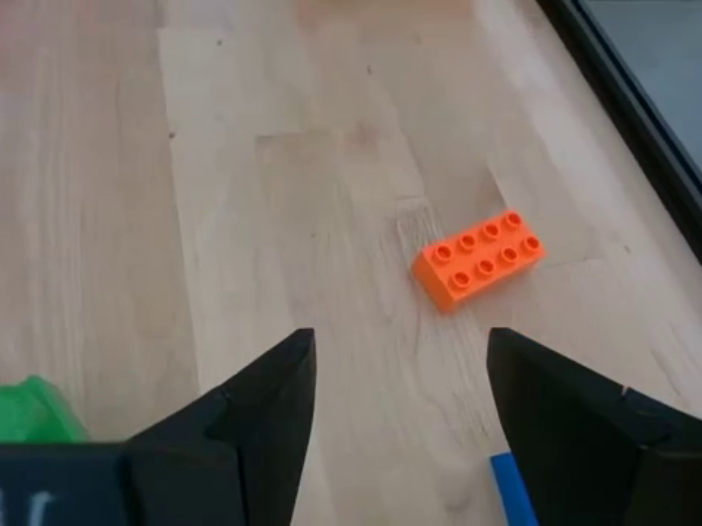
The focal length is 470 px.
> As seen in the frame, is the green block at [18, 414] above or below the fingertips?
below
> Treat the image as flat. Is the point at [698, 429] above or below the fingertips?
below
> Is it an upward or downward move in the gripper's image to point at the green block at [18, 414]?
down
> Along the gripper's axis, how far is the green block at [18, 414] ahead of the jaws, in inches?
1.5 in
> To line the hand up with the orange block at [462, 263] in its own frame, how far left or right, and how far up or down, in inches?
1.7 in right, 1.1 in down
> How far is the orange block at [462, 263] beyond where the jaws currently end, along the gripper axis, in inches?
5.0 in
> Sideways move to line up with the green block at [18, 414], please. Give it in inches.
5.1 in left
